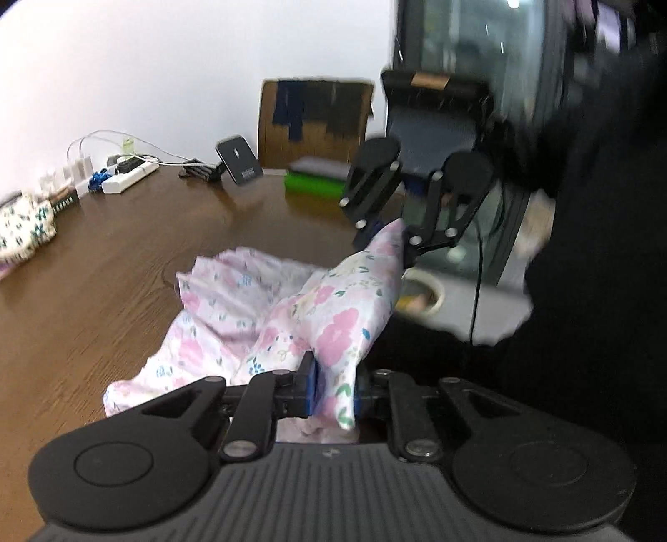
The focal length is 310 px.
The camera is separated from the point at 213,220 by 45.8 cm.
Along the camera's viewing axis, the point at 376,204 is 25.0 cm out.
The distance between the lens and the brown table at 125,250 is 40.0 cm.
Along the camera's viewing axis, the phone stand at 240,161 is 49.9 cm out.
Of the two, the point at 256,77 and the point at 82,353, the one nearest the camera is the point at 82,353.
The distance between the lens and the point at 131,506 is 3.6 cm.
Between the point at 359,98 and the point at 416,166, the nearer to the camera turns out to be the point at 416,166.
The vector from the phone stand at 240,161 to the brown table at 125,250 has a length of 24.5 cm.
